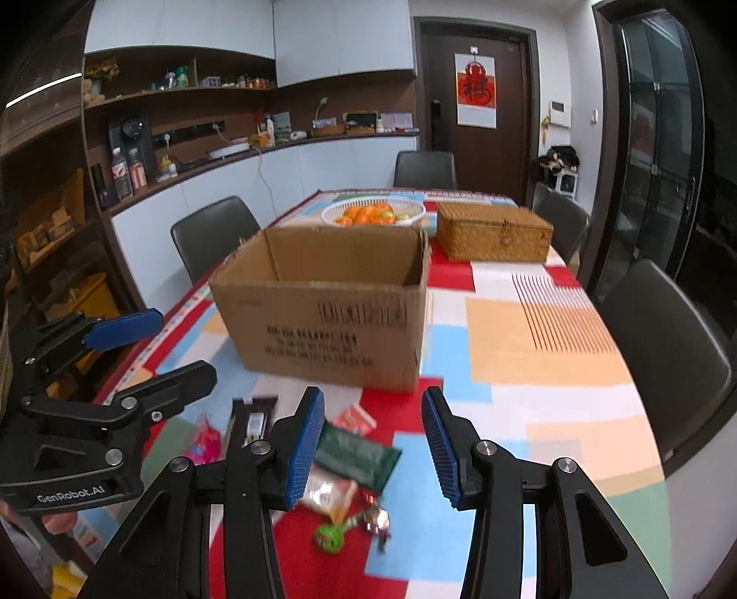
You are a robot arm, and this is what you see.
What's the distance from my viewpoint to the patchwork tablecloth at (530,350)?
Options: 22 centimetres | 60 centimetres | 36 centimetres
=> 36 centimetres
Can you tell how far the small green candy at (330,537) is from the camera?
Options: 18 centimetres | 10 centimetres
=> 18 centimetres
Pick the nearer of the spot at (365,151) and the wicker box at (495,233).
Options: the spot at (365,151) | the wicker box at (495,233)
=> the wicker box at (495,233)
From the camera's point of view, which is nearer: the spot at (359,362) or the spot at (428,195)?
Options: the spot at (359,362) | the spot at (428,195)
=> the spot at (359,362)
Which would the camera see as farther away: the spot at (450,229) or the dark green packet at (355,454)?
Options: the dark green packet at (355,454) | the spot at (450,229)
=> the spot at (450,229)
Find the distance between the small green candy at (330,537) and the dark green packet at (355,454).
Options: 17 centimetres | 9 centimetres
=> 9 centimetres
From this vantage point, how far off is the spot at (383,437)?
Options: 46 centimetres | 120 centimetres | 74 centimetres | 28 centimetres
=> 28 centimetres
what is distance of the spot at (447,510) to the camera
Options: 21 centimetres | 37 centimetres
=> 21 centimetres
